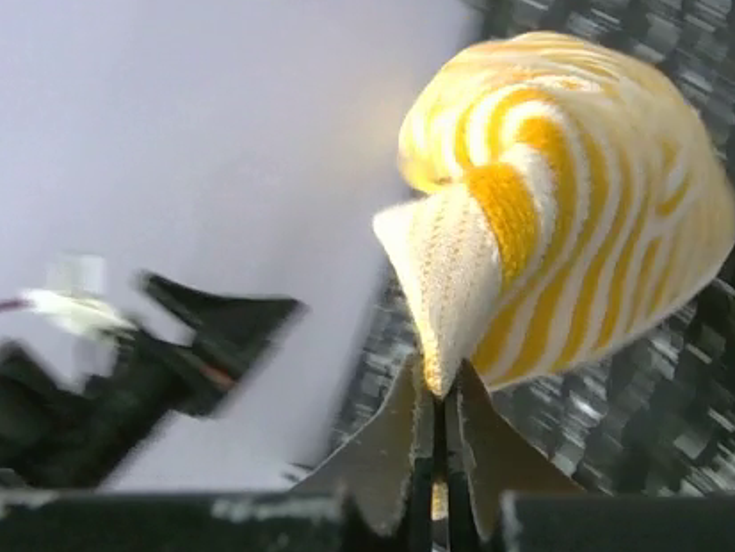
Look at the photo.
* **shallower of the surface at (511,460) and the towel located at (557,230):** surface at (511,460)
* **proximity winner the surface at (102,157) vs the surface at (161,367):** surface at (161,367)
* **nearer of the surface at (155,41) and the surface at (460,287):** surface at (460,287)
* **estimated 3D distance, the surface at (161,367) to the towel located at (557,230) (cm):** 39.7
* **camera range to the surface at (189,138) (cm):** 82.5
* **the surface at (223,22) camera depth (cm):** 83.1
